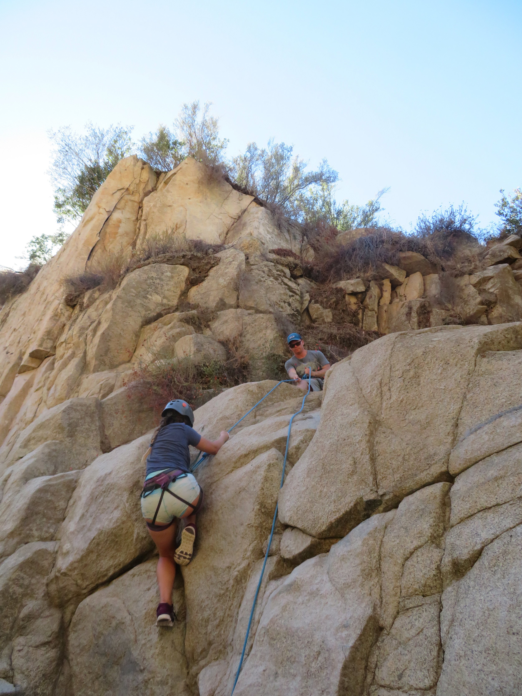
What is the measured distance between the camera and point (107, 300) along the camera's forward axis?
11250 mm

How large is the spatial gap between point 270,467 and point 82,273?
1064 centimetres

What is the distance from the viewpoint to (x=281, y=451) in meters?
4.66

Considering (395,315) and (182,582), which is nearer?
(182,582)

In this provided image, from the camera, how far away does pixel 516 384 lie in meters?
3.49

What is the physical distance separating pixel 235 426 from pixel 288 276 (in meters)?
7.05

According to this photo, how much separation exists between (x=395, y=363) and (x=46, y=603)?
4.05 meters

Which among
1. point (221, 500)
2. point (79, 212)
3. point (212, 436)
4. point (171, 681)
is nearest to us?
point (171, 681)

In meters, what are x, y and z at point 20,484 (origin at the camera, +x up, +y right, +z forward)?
(-1.71, -3.01, 5.93)

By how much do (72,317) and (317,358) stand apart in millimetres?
7372

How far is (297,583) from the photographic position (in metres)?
3.44

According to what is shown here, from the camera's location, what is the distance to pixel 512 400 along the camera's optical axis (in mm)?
3434

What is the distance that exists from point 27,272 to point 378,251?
12403 mm

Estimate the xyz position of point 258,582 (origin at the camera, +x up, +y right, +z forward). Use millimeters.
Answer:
(-1865, -17, 3771)

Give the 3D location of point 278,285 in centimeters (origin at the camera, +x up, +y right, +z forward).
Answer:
(153, 42, 1155)

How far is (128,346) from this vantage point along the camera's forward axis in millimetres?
10039

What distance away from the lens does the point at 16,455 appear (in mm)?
7145

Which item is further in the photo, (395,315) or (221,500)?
(395,315)

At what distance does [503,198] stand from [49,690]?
14403 mm

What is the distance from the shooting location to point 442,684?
2.44 m

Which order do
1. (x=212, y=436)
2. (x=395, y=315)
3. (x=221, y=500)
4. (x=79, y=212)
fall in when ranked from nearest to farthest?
(x=221, y=500) < (x=212, y=436) < (x=395, y=315) < (x=79, y=212)

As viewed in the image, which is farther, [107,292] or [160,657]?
[107,292]

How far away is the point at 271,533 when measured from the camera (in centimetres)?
412
